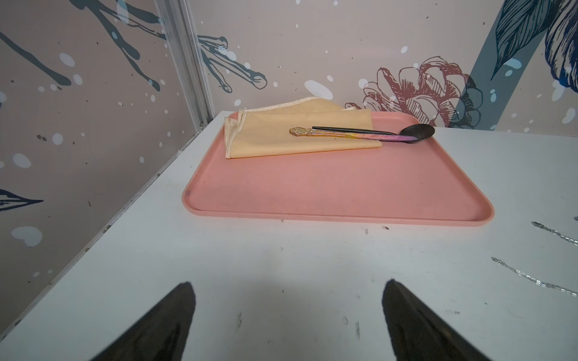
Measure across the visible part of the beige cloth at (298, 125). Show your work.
Real span ≈ 27.6 cm
Edge pixels: (224, 131), (371, 120)
Span in the image = √((371 − 224)² + (131 − 120)²) = 147 px
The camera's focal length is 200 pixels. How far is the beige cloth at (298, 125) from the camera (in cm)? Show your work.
Depth = focal length × real span ÷ span in the image = 200 × 27.6 ÷ 147 = 37.6 cm
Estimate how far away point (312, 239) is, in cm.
22.5
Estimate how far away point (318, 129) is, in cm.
38.1
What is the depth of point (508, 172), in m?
0.30
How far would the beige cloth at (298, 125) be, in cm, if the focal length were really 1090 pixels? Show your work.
Depth = focal length × real span ÷ span in the image = 1090 × 27.6 ÷ 147 = 204.7 cm
